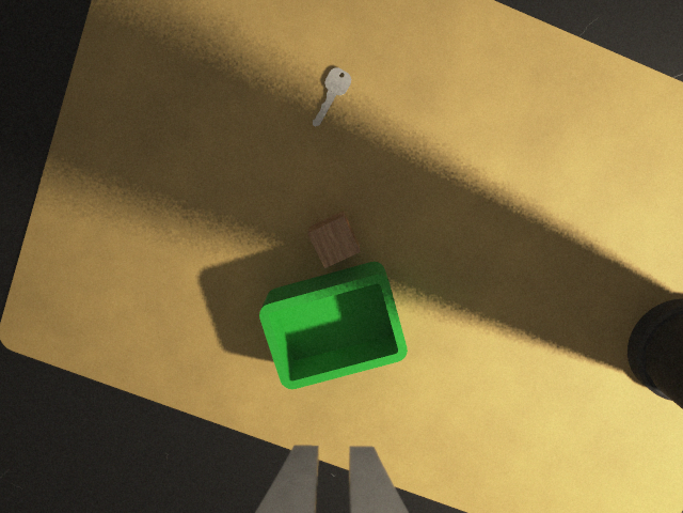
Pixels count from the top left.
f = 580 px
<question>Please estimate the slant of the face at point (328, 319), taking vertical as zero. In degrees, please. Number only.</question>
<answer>90</answer>
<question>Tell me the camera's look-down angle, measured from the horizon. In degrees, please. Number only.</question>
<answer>78</answer>
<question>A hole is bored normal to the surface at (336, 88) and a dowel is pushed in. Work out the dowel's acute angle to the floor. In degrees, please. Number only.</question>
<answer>89</answer>
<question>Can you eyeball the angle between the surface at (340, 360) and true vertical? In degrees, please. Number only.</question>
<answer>0</answer>
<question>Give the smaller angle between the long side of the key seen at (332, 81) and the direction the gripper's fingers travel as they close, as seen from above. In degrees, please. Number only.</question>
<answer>61</answer>
